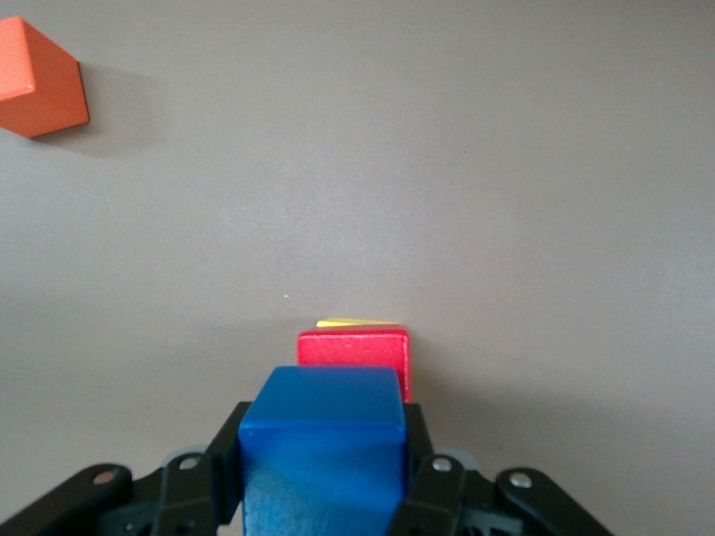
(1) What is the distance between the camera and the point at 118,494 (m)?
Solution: 0.104
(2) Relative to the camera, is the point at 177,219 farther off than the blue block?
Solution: yes
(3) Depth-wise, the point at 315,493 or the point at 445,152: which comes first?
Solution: point at 315,493
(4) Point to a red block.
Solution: 352,350
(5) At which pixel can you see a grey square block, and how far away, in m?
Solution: no grey square block in view
